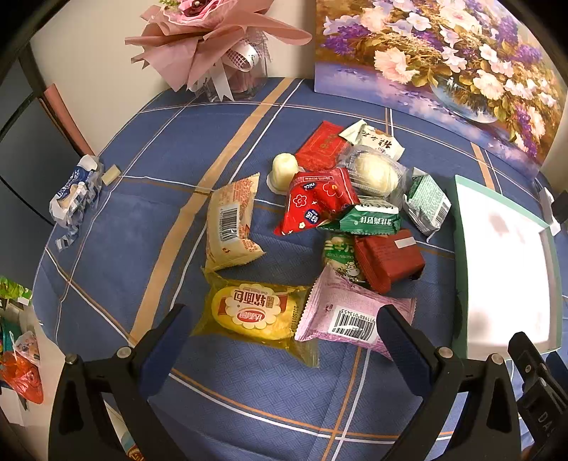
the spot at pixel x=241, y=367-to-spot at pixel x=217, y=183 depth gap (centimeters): 9.5
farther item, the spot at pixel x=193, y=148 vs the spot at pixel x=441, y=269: spot at pixel x=193, y=148
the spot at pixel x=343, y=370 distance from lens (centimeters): 16.5
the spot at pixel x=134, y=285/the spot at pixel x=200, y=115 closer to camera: spot at pixel x=134, y=285
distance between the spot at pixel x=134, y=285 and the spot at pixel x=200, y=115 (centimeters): 34.2
